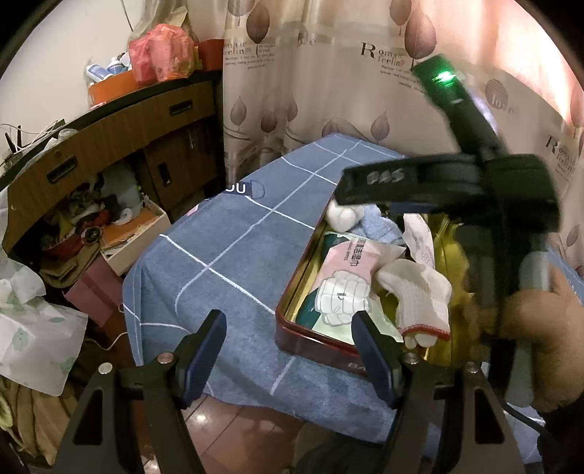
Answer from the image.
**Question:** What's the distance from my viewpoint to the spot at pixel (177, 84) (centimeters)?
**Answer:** 49.3

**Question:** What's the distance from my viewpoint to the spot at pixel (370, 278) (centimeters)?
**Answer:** 16.5

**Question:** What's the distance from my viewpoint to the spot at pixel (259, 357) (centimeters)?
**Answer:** 16.9

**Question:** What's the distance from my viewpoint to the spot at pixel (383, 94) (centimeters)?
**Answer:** 41.9

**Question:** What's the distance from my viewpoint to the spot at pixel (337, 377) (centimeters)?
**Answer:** 15.7

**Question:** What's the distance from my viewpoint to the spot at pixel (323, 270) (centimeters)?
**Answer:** 19.3

